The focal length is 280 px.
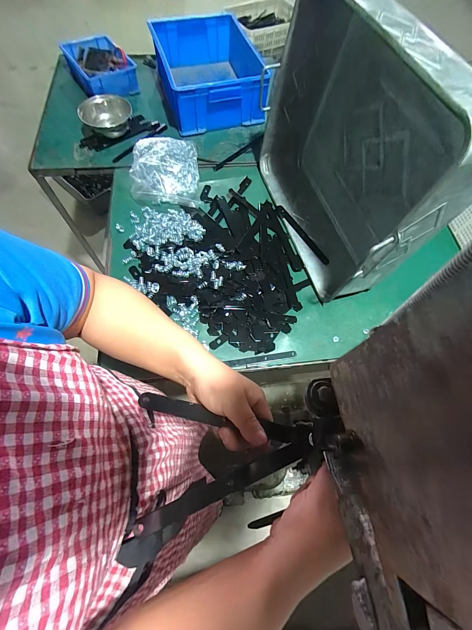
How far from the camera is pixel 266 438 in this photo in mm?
297

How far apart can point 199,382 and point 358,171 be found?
62.3 centimetres

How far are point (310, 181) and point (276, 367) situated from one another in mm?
521

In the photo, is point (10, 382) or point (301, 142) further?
point (301, 142)

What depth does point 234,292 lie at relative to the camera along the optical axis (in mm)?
639

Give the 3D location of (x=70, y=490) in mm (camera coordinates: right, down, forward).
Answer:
(-124, 132, 208)

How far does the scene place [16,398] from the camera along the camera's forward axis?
0.19 metres

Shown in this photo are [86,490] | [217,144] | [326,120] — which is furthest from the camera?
[217,144]

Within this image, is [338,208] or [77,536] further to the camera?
[338,208]

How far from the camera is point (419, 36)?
41.6 centimetres

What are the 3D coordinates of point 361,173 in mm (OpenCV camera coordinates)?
(291, -328, 639)

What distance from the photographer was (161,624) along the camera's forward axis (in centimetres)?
23.2

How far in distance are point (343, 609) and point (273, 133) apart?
1023 mm

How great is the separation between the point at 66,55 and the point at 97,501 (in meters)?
1.25

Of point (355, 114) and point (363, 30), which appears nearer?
point (363, 30)

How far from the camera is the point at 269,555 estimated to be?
0.782 ft

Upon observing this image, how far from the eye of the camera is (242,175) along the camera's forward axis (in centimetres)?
79.4

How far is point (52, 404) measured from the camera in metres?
0.22

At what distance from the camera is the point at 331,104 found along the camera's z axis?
643 millimetres

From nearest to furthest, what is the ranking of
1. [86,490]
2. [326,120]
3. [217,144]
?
[86,490] → [326,120] → [217,144]

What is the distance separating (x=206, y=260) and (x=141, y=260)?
0.15 m

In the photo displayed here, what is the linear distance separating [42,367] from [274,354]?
44.6 centimetres

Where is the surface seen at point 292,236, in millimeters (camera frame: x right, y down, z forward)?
(148, -204, 720)
